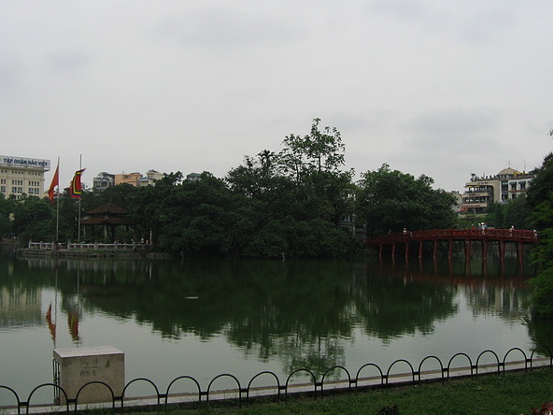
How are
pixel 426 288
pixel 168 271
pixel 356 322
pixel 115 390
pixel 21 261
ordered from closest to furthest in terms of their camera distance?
1. pixel 115 390
2. pixel 356 322
3. pixel 426 288
4. pixel 168 271
5. pixel 21 261

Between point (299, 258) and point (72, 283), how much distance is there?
80.3ft

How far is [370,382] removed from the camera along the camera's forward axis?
33.5 feet

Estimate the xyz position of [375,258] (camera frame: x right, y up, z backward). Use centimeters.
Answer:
(902, -465, -5513)

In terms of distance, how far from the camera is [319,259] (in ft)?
174

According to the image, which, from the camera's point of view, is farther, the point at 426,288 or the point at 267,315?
the point at 426,288

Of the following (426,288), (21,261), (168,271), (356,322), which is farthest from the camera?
(21,261)

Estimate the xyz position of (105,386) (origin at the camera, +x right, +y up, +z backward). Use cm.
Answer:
(-266, -278, -942)

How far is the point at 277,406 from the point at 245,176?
46.7m

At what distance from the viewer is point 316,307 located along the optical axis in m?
23.9

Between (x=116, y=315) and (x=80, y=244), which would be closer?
(x=116, y=315)

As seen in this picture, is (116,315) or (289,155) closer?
(116,315)

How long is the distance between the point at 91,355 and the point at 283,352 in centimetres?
675

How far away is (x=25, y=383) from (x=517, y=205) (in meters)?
71.0

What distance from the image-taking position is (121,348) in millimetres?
15750

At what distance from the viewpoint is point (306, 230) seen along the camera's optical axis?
169 feet

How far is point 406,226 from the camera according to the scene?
56.3 metres

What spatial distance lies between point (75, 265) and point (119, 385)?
36484mm

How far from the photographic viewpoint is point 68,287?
30.1m

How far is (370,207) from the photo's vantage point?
56246 mm

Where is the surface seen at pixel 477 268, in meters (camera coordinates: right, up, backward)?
(15.52, -4.71, -46.44)

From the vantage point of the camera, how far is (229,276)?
118 ft

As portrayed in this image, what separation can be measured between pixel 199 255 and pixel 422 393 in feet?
146
